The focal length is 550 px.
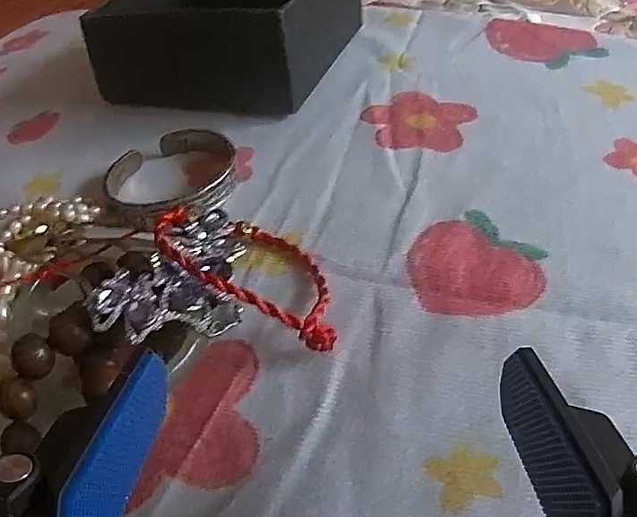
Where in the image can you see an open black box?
(229, 33)

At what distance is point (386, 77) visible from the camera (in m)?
0.296

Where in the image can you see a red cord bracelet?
(287, 280)

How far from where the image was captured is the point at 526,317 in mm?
169

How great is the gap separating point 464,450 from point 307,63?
205 millimetres

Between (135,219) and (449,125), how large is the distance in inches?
5.92

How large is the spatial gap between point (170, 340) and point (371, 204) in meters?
0.097

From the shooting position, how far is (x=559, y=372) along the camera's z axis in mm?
152

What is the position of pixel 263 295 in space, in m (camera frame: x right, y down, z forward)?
(-0.019, 0.013, 0.187)

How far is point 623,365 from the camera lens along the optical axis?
0.494ft

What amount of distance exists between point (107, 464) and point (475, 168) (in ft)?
0.629

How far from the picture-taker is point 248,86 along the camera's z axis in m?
0.264

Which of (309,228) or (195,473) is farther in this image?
(309,228)

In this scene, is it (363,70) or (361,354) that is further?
(363,70)

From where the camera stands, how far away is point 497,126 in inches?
9.86

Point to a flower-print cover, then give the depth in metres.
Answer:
(516, 168), 0.226 metres

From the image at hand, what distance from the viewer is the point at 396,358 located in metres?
0.163

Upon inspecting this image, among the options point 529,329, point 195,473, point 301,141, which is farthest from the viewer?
point 301,141

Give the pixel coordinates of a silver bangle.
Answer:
(175, 172)

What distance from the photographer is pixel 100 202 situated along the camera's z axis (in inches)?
9.17

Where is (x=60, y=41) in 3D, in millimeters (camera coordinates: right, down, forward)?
(-223, -182, 412)
